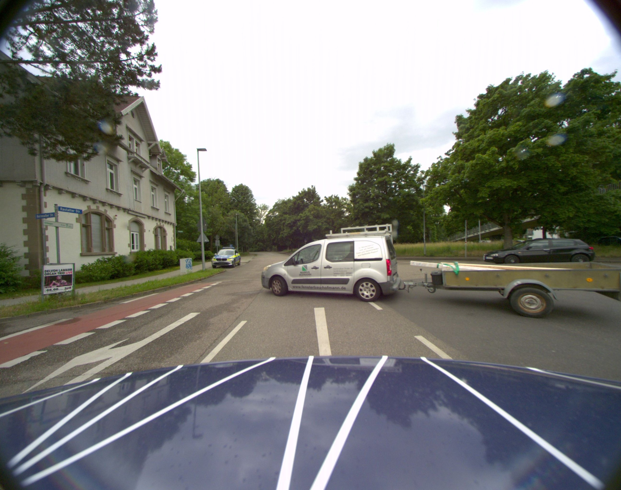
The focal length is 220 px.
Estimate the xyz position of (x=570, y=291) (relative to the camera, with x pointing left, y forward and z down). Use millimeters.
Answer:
(-4516, 3804, 775)

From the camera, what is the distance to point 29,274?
9662mm

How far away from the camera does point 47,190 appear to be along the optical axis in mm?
10130

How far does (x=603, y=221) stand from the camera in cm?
1408

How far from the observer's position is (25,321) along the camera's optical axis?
568 centimetres

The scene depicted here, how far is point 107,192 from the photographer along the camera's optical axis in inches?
557

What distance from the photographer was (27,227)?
964 cm

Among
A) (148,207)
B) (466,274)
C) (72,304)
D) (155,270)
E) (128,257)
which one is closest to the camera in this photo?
(466,274)

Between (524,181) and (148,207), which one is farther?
(148,207)

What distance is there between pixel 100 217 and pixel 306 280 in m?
15.7

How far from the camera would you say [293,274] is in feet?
20.7

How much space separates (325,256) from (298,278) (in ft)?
3.49

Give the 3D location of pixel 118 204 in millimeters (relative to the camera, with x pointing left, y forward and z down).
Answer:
(13573, 15333, -2995)

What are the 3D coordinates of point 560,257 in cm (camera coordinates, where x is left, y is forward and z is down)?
(-1232, 1080, 51)

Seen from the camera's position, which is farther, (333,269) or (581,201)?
(581,201)

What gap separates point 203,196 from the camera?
42180mm

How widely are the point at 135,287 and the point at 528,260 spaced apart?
63.2ft

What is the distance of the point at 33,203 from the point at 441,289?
1645 cm

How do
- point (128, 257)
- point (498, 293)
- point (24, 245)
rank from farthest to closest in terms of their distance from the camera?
point (128, 257), point (24, 245), point (498, 293)

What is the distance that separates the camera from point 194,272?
52.0 feet

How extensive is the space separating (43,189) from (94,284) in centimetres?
482

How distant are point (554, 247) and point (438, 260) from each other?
7943 millimetres

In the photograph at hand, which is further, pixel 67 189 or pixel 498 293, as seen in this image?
pixel 67 189
